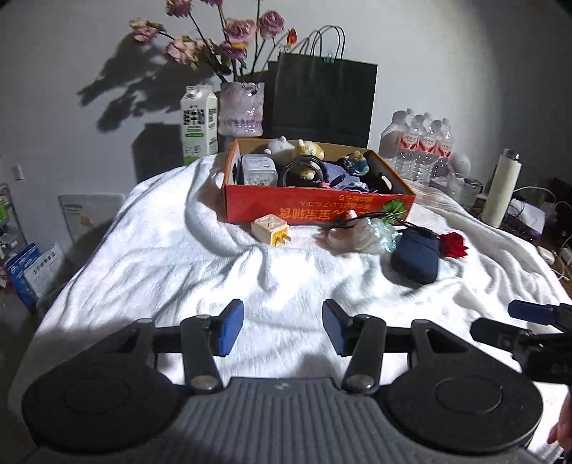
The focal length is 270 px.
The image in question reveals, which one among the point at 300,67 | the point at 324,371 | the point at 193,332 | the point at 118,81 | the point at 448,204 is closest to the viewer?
the point at 193,332

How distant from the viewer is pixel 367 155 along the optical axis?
59.1cm

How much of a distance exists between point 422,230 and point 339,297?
0.610 feet

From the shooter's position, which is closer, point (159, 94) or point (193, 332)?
point (193, 332)

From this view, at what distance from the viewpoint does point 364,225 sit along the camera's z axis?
0.361m

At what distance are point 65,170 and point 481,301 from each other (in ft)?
4.434

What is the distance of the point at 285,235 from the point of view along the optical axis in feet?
1.278

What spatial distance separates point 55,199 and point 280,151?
44.00 inches

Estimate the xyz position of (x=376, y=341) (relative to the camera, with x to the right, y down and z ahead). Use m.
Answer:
(0.029, 0.033, 0.077)

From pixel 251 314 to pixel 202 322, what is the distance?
0.184m

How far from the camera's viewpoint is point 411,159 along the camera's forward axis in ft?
2.310

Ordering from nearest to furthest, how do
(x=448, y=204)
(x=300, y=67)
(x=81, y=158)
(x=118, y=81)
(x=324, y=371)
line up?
(x=324, y=371) → (x=448, y=204) → (x=300, y=67) → (x=118, y=81) → (x=81, y=158)

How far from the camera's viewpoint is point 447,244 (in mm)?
377

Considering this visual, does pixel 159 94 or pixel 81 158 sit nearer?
pixel 159 94

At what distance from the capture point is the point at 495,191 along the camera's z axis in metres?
0.507

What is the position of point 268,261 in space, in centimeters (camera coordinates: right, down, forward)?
(-1.8, 2.6, 31.5)

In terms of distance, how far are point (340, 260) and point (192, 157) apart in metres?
0.469

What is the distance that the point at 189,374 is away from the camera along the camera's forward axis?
6.1 cm

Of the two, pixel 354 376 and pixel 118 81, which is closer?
pixel 354 376

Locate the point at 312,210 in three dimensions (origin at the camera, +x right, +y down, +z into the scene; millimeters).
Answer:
(45, -46, 418)

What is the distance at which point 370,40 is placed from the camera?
1.831 ft

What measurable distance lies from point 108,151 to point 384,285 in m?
0.972

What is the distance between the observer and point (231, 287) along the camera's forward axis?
28.9 centimetres
